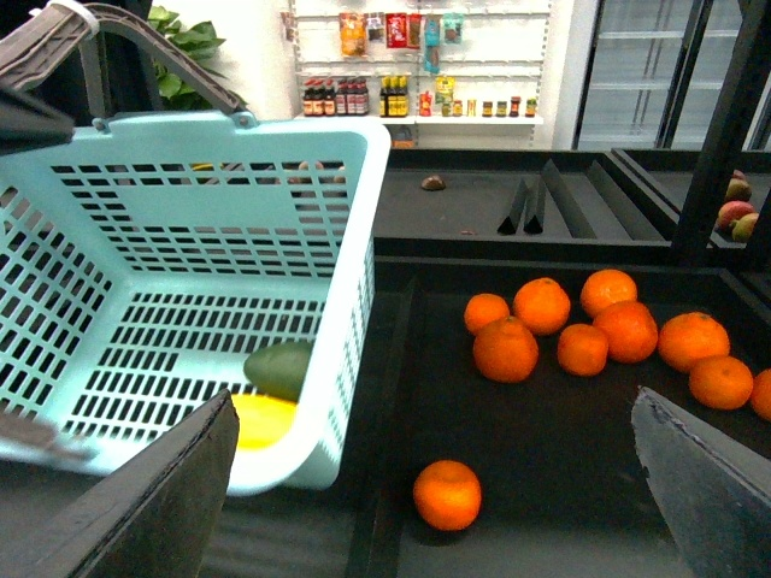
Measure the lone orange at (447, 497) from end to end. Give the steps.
Actual span ≈ 7.3 cm
Edge pixels: (447, 460), (447, 531)
Apparent span = 531 - 460 = 71 px
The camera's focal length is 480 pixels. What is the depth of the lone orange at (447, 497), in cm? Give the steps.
Depth = focal length × actual span / apparent span = 480 × 7.3 / 71 = 49.4 cm
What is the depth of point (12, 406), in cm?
42.1
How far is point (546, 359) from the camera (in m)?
0.77
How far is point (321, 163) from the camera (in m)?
0.40
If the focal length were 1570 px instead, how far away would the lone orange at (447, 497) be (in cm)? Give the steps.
Depth = focal length × actual span / apparent span = 1570 × 7.3 / 71 = 161.4 cm
